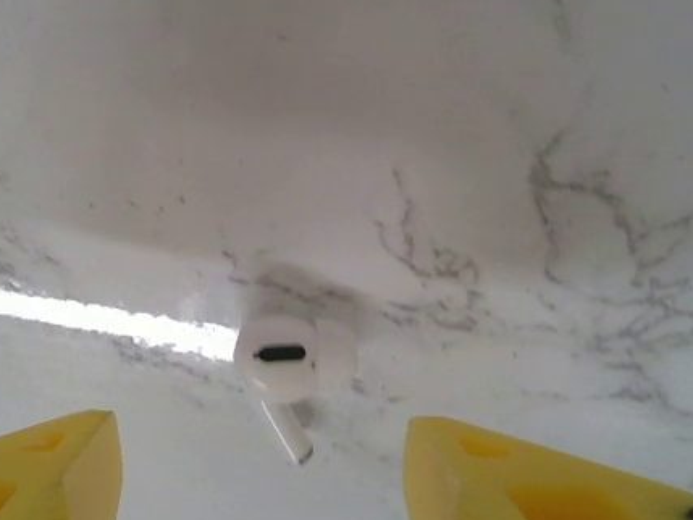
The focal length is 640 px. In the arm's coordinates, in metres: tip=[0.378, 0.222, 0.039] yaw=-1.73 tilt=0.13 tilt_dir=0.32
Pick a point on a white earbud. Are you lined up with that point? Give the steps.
White earbud: at (294, 359)
Going straight down, the gripper lands at: (269, 371)
Offset right in the image ≈ 0.004 m
Offset up in the image ≈ 0.002 m
Image right, in the arm's axes = (cos(yaw), sin(yaw)) = (cos(-1.73), sin(-1.73)) = (-0.159, -0.987)
Image up, in the arm's axes = (-sin(yaw), cos(yaw)) = (0.987, -0.159)
Move = offset right × image right + offset up × image up = 0.004 × (-0.159, -0.987) + 0.002 × (0.987, -0.159) = (0.001, -0.004) m
New position = tip + move = (0.378, 0.222) + (0.001, -0.004) = (0.379, 0.218) m
Length of the move = √(0.001² + (-0.004)²) = 0.004 m
Lined up (within 0.02 m)? 0.004 < 0.02, so yes
